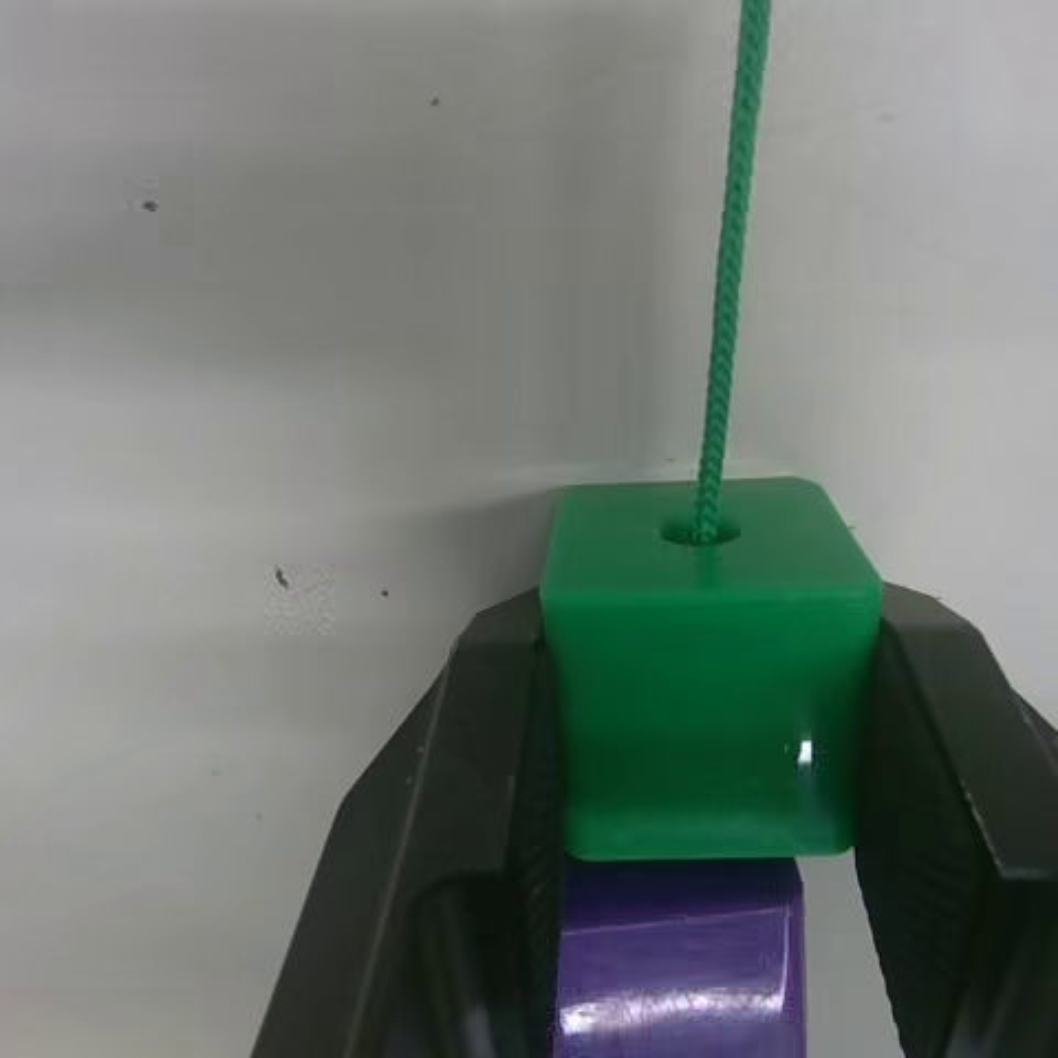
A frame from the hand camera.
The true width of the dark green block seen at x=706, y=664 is 1in.
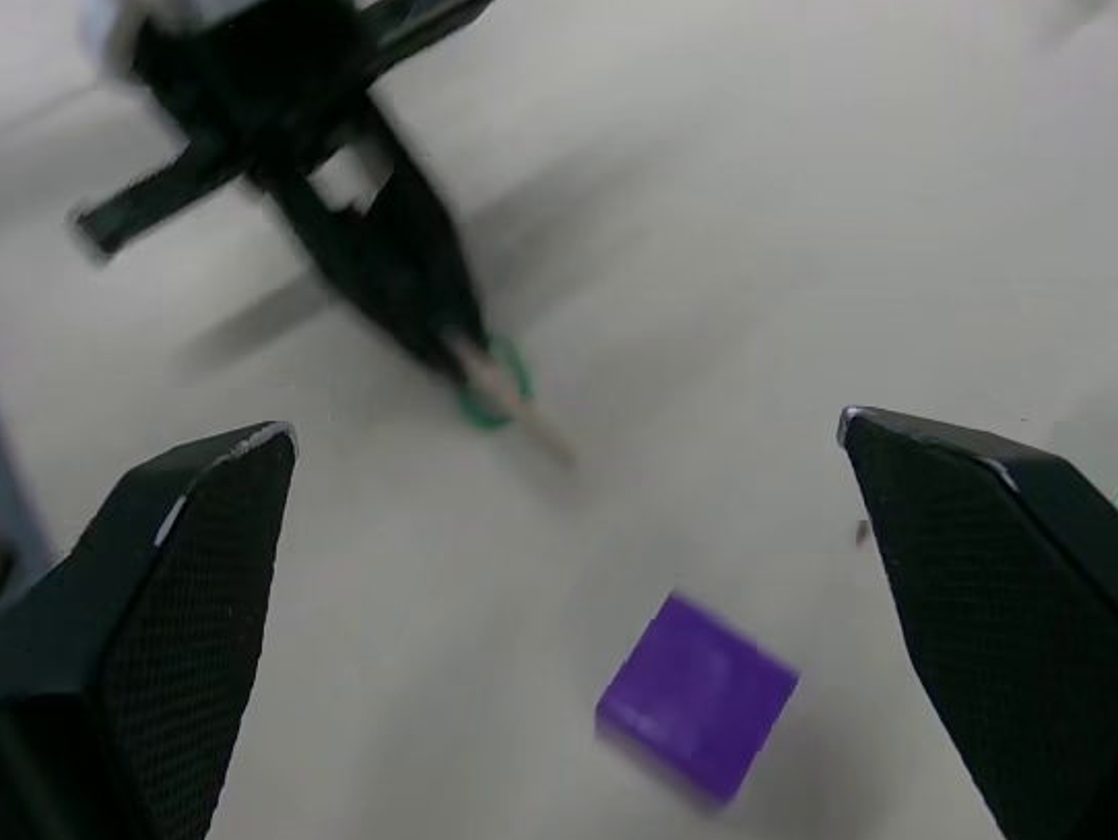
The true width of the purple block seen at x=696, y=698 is 1in.
